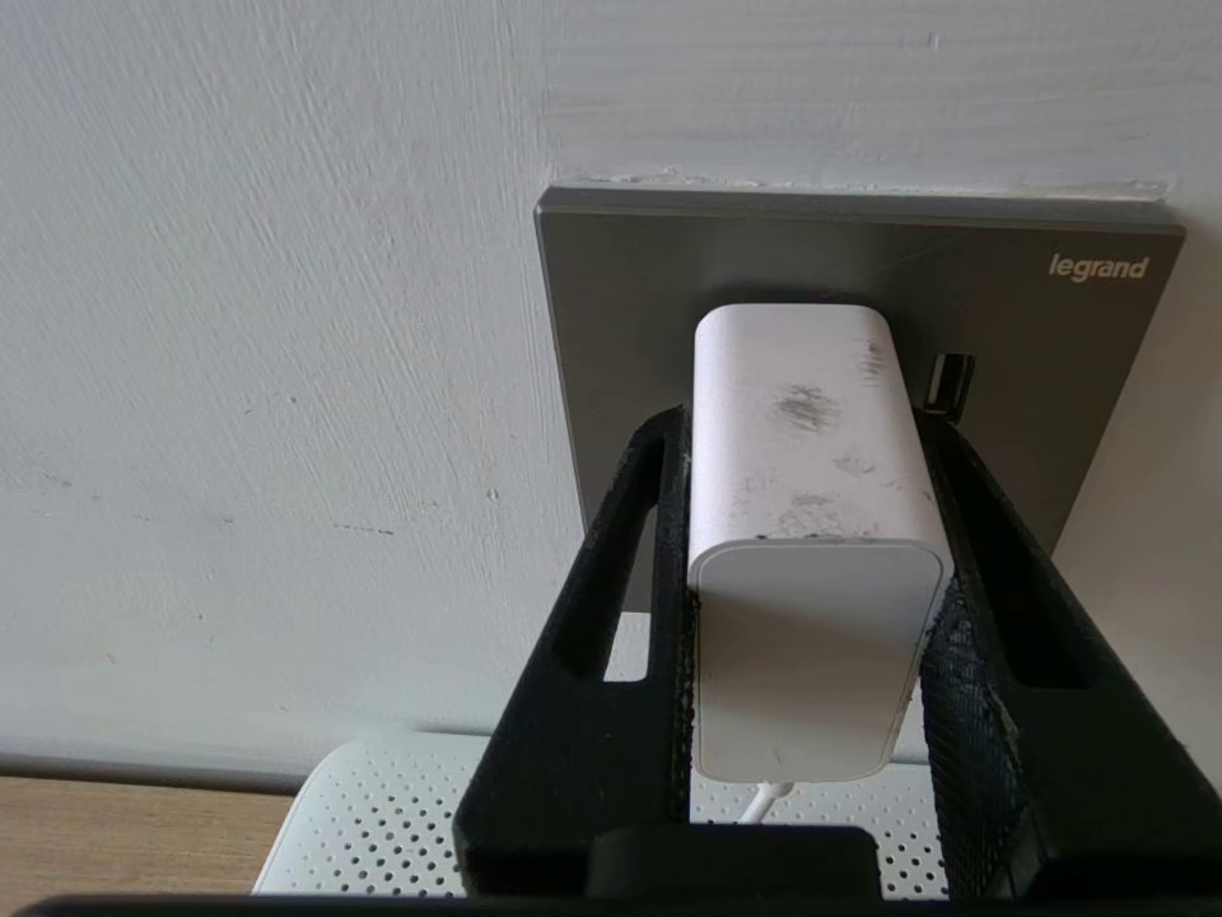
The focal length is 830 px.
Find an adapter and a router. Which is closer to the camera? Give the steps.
Adapter: pixel (815, 508), depth ≈ 9.1 cm
Router: pixel (381, 815), depth ≈ 20.5 cm
Depths: 9.1 < 20.5
Closer: adapter
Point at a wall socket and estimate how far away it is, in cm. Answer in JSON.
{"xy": [1053, 369], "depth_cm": 11.8}
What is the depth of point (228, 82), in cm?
10.7
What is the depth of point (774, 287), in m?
0.112
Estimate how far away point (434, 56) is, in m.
0.103
